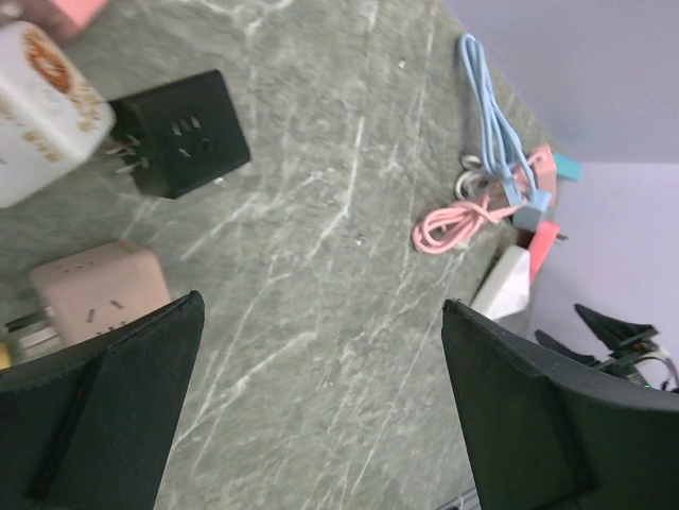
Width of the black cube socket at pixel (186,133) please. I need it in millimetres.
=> ~78 mm
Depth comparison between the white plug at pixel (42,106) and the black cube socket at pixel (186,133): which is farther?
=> the black cube socket
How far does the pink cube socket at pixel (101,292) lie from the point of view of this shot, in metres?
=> ~0.221 m
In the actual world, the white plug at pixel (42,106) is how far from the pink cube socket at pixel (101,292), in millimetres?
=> ~94 mm
